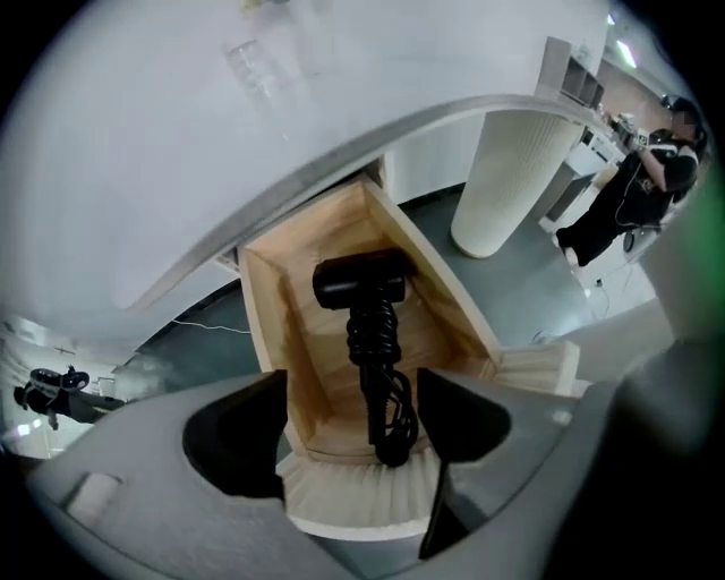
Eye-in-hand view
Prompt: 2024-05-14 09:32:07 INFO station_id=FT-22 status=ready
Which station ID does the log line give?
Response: The station ID in the log line is FT-22.

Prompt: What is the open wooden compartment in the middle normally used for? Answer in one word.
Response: Storage

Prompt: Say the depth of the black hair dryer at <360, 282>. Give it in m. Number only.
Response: 0.201

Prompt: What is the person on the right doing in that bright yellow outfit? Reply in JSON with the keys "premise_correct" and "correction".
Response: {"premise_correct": false, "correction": "The person on the right is wearing mostly black clothing, not a bright yellow outfit."}

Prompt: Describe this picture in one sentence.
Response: A gripper is positioned over an open drawer holding a black device with a coiled cord, next to a white tabletop, with people in the background of the room.

